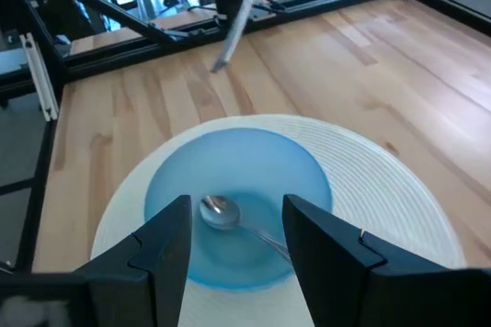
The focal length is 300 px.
Looking down the gripper's axis, the fingertips are behind the spoon located at (219,209) by 0.191m.
Looking down the gripper's axis, the fingertips are behind the bowl located at (240,181) by 0.221m.
